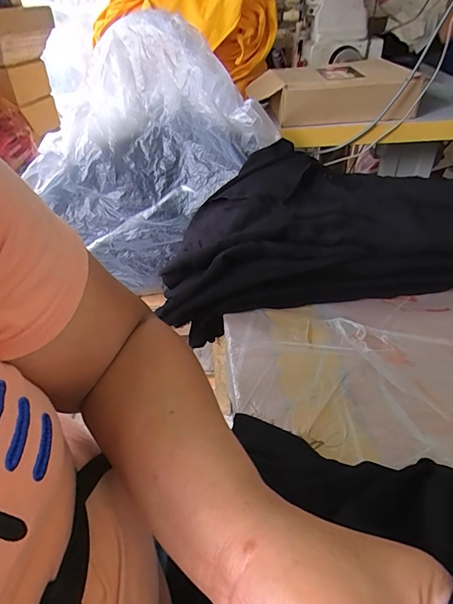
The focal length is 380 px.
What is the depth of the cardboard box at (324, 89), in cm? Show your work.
Endpoints: (247, 95), (424, 76)
Actual span ≈ 36.9 cm
Span in the image = √((424 - 247)² + (95 - 76)²) = 178 px
Distance from the camera = focal length · actual span / span in the image = 380 · 36.9 / 178 = 78.8 cm
